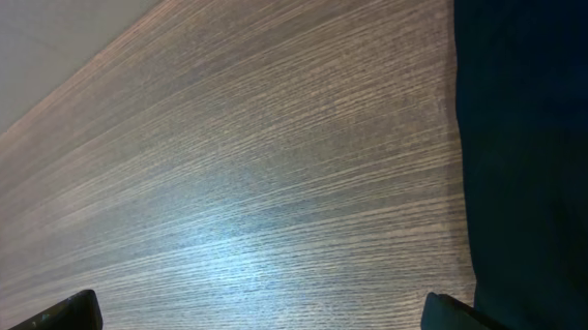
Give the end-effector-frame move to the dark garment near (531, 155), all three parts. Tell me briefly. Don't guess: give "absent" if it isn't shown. Move 0.114 m right, 0.023 m up and 0.067 m forward.
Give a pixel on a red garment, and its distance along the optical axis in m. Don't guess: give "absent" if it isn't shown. absent
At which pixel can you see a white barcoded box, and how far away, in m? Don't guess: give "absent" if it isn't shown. absent
